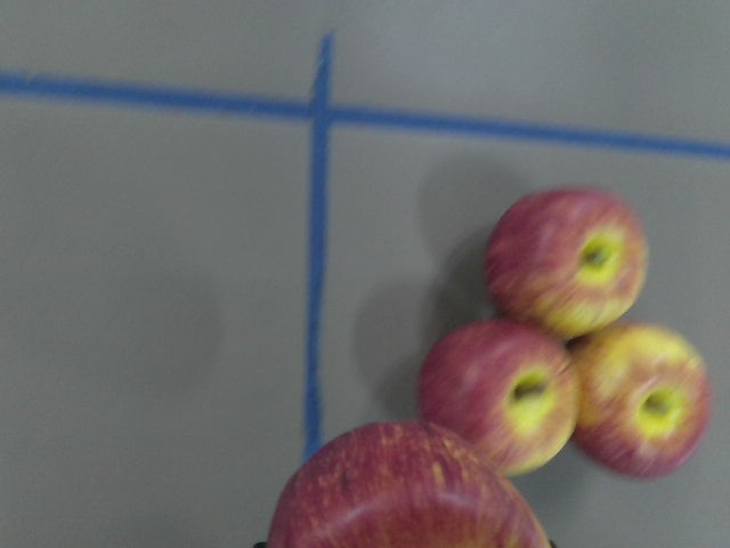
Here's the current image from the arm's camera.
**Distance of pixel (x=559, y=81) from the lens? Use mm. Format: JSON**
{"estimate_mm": 283}

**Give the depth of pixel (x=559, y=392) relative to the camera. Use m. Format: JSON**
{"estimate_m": 0.230}

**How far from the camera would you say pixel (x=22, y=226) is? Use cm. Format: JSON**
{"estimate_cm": 22.6}

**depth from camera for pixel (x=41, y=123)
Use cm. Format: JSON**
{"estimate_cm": 22.4}

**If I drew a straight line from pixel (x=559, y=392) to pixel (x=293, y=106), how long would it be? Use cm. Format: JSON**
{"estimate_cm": 17.7}

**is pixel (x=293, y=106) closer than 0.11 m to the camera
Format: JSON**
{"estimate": false}

